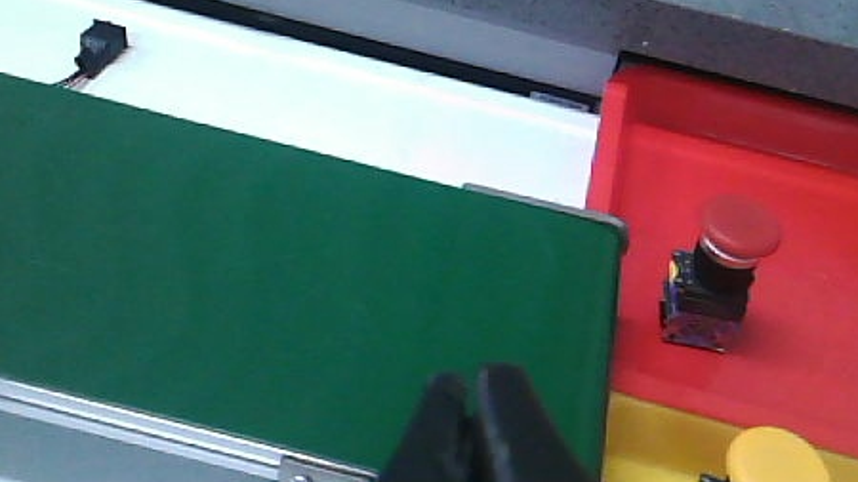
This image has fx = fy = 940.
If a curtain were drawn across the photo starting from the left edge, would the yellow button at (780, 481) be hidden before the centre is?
No
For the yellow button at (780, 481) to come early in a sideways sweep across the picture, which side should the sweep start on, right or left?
Right
